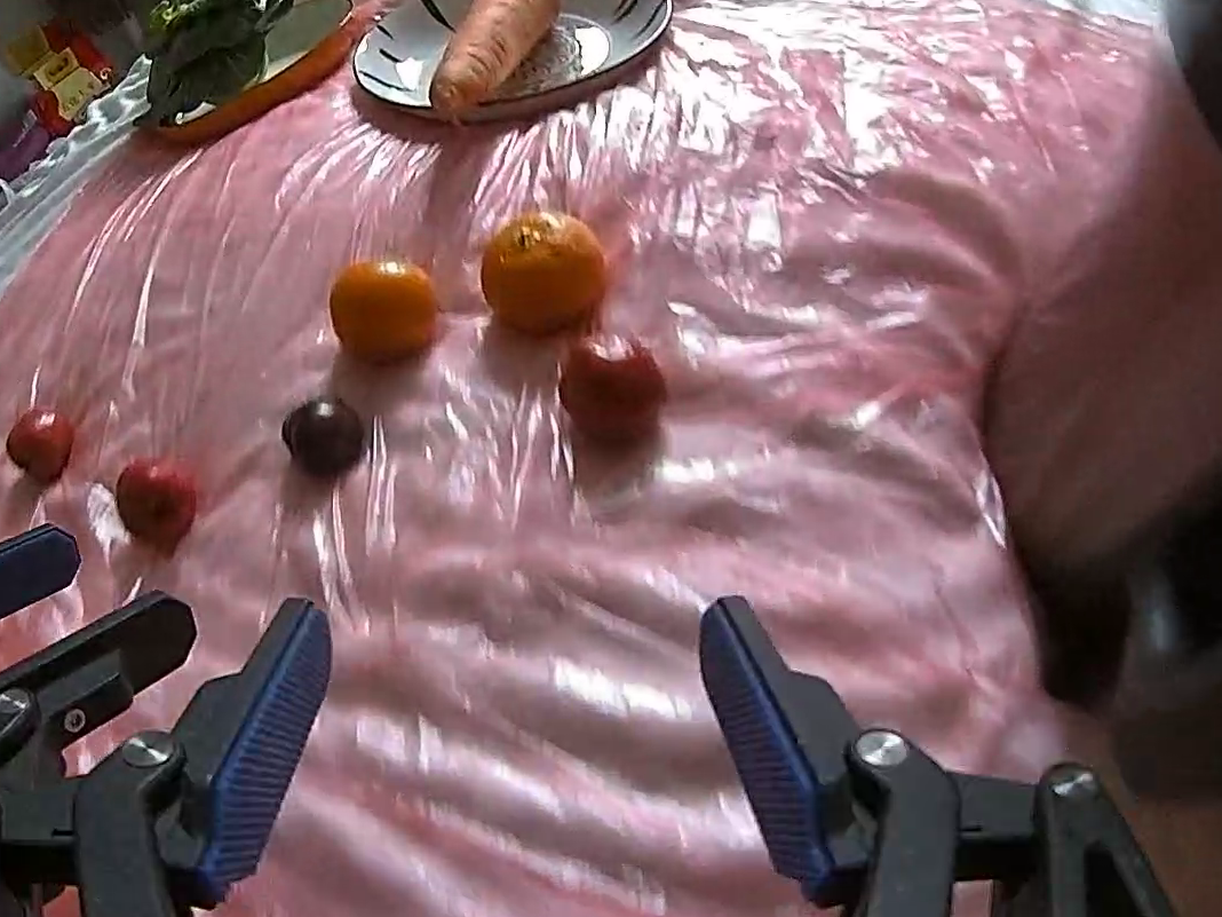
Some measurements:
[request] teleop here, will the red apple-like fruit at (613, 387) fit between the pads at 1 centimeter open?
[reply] no
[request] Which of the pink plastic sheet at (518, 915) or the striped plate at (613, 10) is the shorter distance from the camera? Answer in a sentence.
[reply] Between the pink plastic sheet at (518, 915) and the striped plate at (613, 10), the one closer to the camera is the pink plastic sheet.
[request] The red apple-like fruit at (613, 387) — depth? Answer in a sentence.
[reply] The distance between the lens and the red apple-like fruit at (613, 387) is 208 millimeters.
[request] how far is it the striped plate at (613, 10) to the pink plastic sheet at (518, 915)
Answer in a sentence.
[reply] The vector from the striped plate at (613, 10) to the pink plastic sheet at (518, 915) has a length of 471 millimeters.
